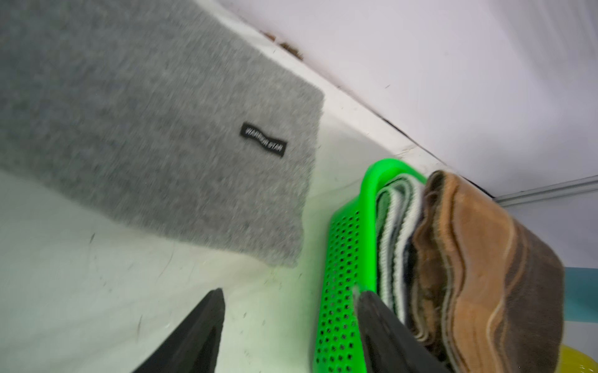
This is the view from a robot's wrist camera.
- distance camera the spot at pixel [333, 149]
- Judging by eye, the spot at pixel [333, 149] is 32.7 cm from the camera.
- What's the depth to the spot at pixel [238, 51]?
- The camera sees the spot at pixel [238, 51] at a depth of 21.8 cm.
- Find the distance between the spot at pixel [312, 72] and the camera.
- In this image, the depth of the spot at pixel [312, 72] is roughly 35.0 cm.
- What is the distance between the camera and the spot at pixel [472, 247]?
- The image puts the spot at pixel [472, 247] at a depth of 19.5 cm.
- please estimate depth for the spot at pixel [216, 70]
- The distance between the lens and the spot at pixel [216, 70] is 20.0 cm.
